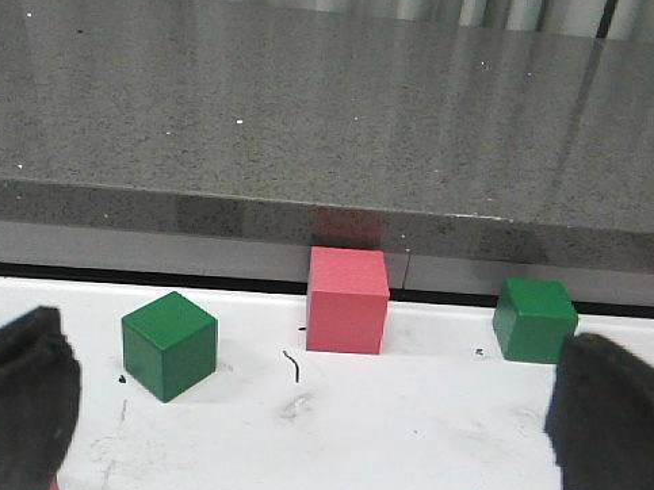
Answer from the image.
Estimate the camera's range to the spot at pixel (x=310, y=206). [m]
0.539
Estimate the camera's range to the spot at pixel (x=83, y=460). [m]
0.429
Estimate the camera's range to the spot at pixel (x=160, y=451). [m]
0.440
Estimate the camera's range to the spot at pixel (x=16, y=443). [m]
0.088
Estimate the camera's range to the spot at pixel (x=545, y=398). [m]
0.514
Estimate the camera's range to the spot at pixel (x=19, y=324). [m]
0.091
